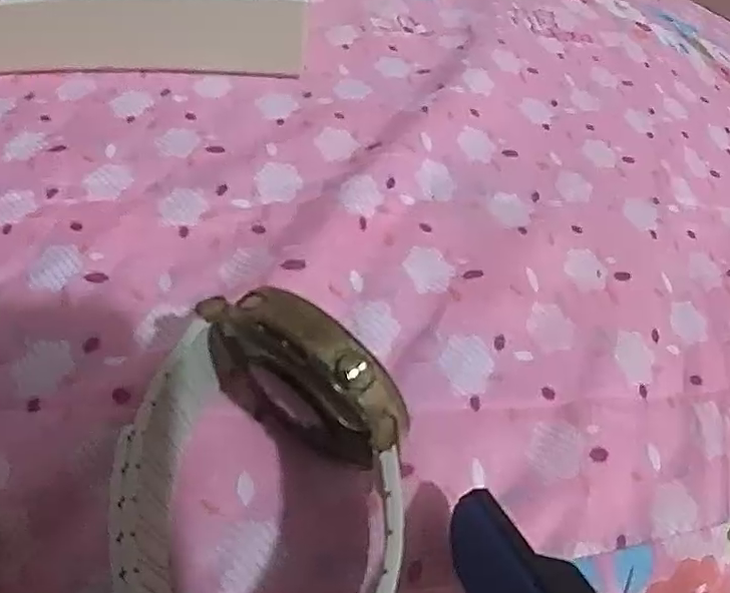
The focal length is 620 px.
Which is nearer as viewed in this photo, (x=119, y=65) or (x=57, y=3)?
(x=57, y=3)

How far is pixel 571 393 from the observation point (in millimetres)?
152

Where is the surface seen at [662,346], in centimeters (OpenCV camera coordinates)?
(8.9, 1.3, 16.8)

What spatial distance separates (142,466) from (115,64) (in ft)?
0.56

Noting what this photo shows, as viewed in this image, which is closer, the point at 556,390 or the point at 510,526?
the point at 510,526

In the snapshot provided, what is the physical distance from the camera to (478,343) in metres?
0.16

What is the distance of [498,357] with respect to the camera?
156mm

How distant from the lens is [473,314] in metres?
0.16

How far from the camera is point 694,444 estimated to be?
0.485 feet

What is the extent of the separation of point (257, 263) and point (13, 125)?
4.32 inches

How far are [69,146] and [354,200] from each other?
0.10 metres

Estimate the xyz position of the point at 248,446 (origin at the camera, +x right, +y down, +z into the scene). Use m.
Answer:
(-0.024, 0.032, 0.127)

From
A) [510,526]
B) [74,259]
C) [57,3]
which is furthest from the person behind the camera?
[57,3]

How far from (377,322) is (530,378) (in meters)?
0.04

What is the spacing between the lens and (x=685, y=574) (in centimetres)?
12.4

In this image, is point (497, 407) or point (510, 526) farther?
point (497, 407)

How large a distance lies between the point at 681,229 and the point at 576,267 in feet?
0.20

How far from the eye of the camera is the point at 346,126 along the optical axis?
8.24 inches

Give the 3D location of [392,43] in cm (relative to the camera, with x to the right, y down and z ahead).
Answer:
(1.6, -11.0, 25.7)

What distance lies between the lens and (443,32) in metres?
0.27

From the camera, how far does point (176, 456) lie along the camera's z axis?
121mm

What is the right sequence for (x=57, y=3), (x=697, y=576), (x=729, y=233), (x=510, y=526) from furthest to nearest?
(x=729, y=233) > (x=57, y=3) > (x=697, y=576) > (x=510, y=526)

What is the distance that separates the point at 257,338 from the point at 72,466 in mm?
48
